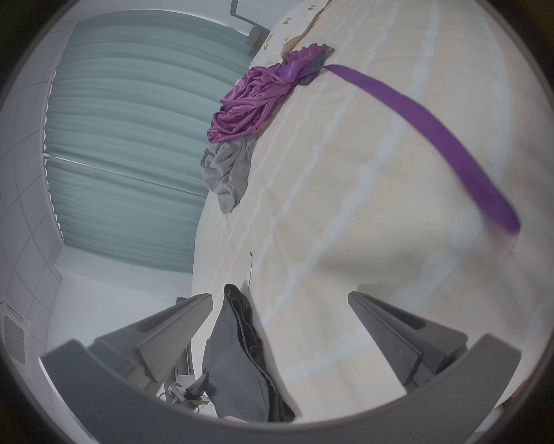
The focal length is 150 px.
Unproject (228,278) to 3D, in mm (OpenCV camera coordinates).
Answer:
(-111, 129, 321)

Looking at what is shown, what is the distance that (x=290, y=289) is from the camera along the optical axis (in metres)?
0.15

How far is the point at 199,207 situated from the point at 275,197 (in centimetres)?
177.9

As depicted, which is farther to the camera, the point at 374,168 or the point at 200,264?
the point at 200,264

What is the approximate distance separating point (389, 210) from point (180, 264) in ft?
9.28

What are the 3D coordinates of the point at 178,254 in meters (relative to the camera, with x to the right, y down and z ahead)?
(-1.551, 0.511, 2.077)

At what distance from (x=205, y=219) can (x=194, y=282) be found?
0.44 m

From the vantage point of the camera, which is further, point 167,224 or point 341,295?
point 167,224

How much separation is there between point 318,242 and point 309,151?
0.11m

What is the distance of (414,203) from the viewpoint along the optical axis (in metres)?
0.07

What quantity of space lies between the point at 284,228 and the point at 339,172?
90 millimetres

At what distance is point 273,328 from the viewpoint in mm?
158

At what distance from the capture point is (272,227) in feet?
0.67

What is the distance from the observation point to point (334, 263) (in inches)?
4.49

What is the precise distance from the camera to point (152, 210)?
1516mm

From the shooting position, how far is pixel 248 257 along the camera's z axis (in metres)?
0.25

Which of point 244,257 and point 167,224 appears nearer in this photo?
point 244,257

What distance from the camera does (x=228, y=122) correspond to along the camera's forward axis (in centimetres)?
31.8

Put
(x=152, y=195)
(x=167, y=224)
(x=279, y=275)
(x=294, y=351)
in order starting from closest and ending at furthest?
(x=294, y=351), (x=279, y=275), (x=152, y=195), (x=167, y=224)

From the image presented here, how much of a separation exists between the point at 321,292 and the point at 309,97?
0.27 meters

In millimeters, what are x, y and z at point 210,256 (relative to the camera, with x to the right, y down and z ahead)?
(-254, 132, 540)

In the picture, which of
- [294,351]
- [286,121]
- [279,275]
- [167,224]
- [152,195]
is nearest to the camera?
[294,351]

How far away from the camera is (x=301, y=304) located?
0.13m
